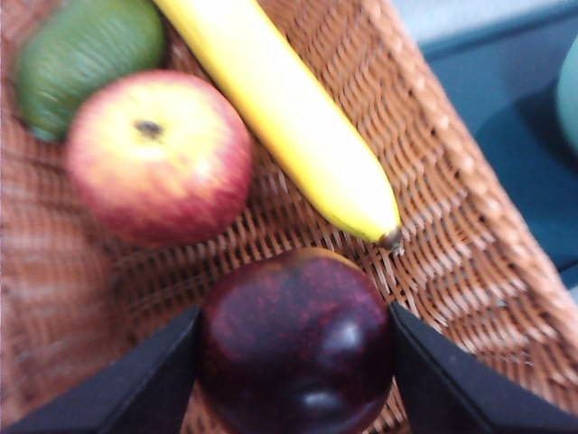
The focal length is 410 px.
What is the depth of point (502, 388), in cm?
7.7
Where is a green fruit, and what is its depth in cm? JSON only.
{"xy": [86, 50], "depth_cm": 17.5}
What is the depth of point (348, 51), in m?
0.21
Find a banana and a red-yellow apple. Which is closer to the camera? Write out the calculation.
Banana: pixel (289, 127), depth ≈ 18.2 cm
Red-yellow apple: pixel (158, 154), depth ≈ 14.4 cm
Compare the depths: 14.4 < 18.2
Closer: red-yellow apple
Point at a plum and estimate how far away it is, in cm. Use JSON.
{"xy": [297, 339], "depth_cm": 9.9}
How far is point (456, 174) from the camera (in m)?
0.17
